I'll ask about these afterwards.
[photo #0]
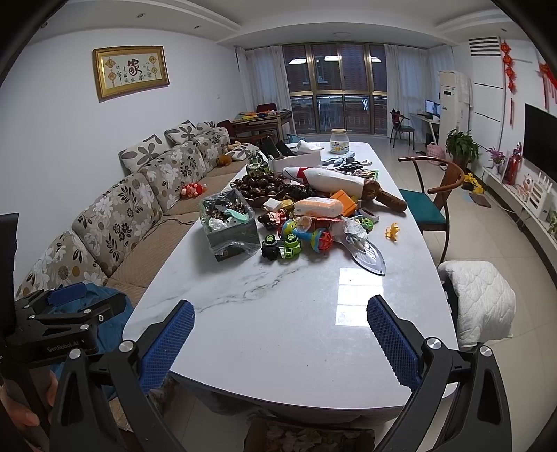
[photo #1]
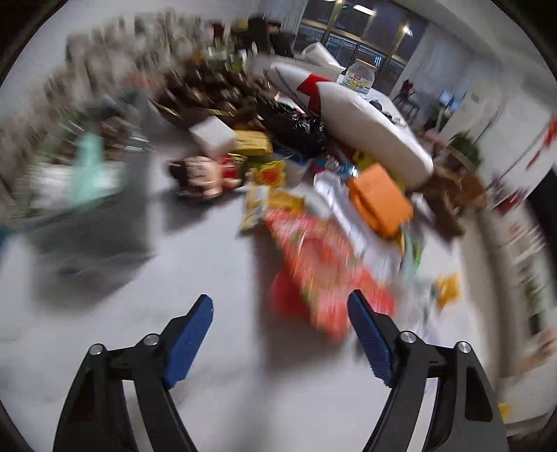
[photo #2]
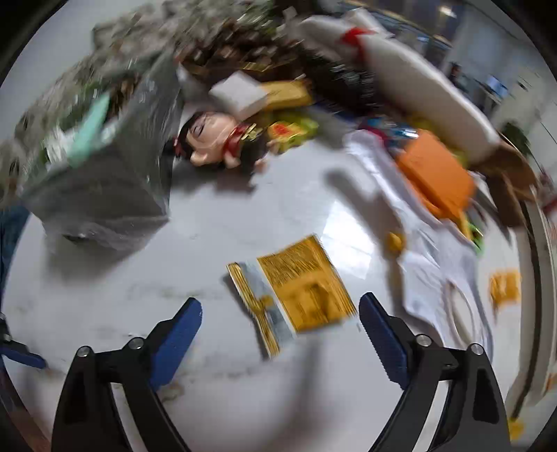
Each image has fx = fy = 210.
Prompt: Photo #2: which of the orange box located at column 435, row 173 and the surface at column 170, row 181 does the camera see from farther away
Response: The surface at column 170, row 181

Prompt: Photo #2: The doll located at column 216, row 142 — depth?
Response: 6.6 in

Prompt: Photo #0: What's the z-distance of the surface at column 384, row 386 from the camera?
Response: 10.5 in

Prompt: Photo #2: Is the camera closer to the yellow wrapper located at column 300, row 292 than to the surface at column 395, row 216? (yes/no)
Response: Yes

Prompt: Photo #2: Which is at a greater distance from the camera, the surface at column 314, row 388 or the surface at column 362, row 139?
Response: The surface at column 362, row 139

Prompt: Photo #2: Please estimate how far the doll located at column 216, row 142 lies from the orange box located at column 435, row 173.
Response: 8.1 in

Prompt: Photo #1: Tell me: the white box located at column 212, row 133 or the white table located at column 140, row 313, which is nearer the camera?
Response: The white table

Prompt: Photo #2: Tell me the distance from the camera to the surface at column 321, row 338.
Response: 5.7 in

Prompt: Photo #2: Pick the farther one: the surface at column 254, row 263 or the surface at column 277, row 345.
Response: The surface at column 254, row 263

